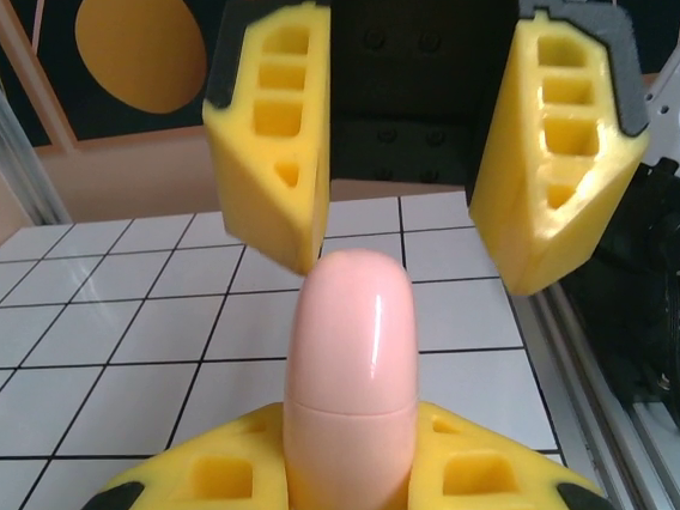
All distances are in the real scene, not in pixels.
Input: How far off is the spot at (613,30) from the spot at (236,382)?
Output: My estimate is 390 mm.
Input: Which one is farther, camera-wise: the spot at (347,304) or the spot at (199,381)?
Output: The spot at (199,381) is deeper.
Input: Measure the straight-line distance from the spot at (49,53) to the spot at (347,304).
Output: I'd say 760 mm.
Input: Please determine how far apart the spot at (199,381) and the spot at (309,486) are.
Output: Estimated: 397 mm.
